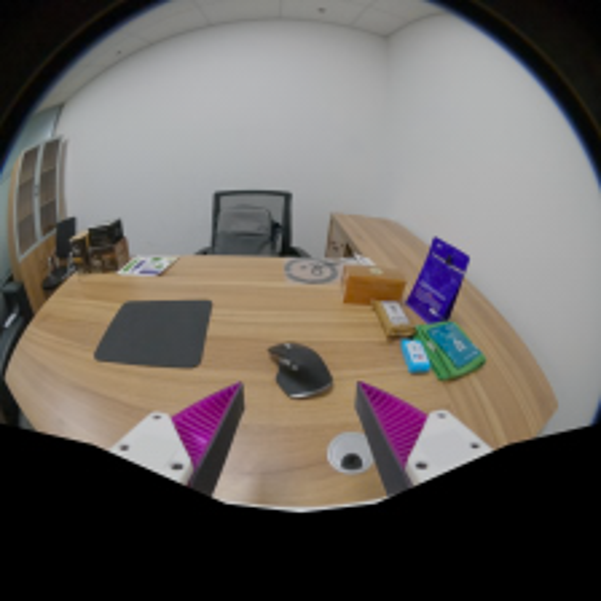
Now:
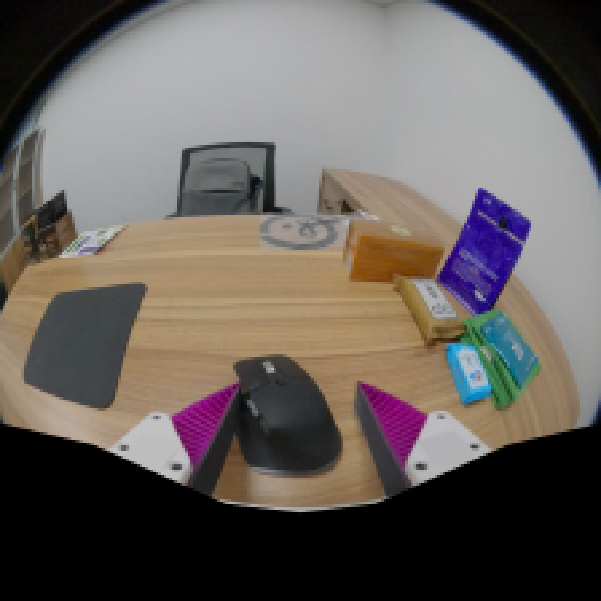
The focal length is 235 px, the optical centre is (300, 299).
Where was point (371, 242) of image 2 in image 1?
[356, 280]
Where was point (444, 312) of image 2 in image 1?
[399, 320]
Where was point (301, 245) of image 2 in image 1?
[313, 281]
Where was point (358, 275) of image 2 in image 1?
[348, 299]
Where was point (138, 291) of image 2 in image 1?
[206, 304]
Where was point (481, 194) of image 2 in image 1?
[435, 241]
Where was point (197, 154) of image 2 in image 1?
[226, 198]
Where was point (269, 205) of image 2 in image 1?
[286, 246]
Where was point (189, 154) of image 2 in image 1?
[219, 197]
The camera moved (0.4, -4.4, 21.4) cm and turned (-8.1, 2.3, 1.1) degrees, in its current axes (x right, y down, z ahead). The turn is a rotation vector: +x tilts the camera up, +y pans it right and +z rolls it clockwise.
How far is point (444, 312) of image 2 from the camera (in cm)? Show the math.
Match in image 1: (399, 320)
Lens distortion: too large to triangulate
Depth ≈ 26.6 cm
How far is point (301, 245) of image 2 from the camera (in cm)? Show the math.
Match in image 1: (313, 281)
Lens distortion: small
Without the rotation = (313, 281) rotated by (8.1, -2.3, -1.1) degrees = (303, 247)
Parallax in x = 303 - 301 = 2 px, too small to triangulate
Depth ≈ 42.3 cm
